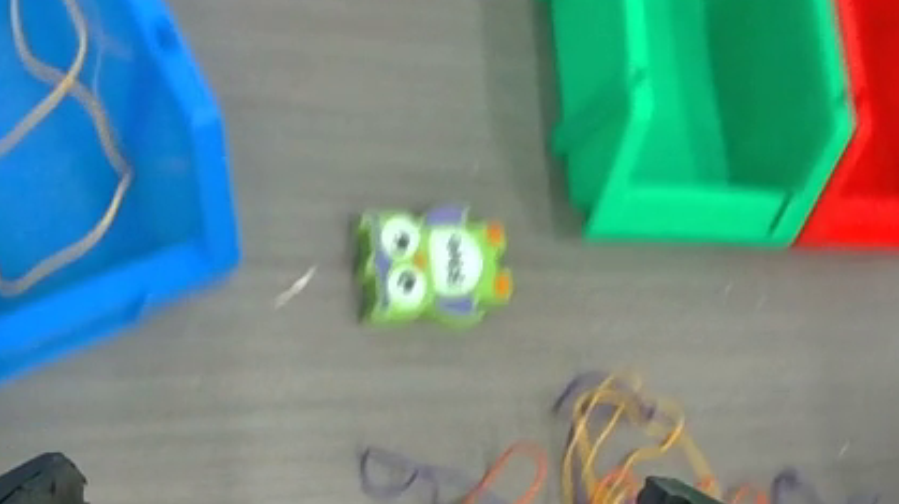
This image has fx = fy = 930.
How wide does the owl block measure? (in cm) No need to be exact.
Answer:
~7 cm
please estimate depth for the owl block
(in cm) No need to be exact.
Answer:
~42 cm
